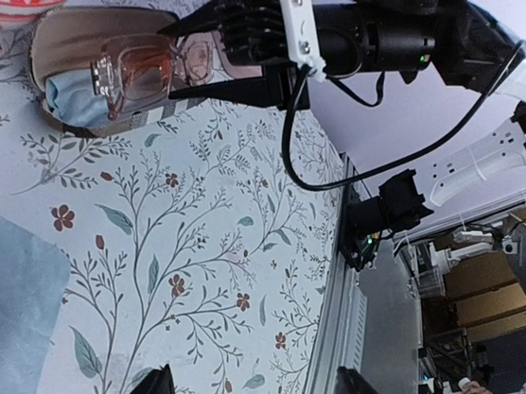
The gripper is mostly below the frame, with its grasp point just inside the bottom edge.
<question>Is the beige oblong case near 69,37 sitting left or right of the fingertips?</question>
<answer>Left</answer>
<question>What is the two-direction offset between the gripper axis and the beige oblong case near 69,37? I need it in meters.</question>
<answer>0.123 m to the left, then 0.127 m up</answer>
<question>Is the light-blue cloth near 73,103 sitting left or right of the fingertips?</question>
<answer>Left</answer>
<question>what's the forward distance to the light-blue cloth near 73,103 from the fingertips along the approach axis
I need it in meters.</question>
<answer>About 0.113 m</answer>
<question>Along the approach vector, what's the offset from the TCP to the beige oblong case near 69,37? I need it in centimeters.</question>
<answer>About 14.0 cm</answer>
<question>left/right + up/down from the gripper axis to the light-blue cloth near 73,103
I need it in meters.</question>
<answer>0.106 m to the left, then 0.081 m up</answer>
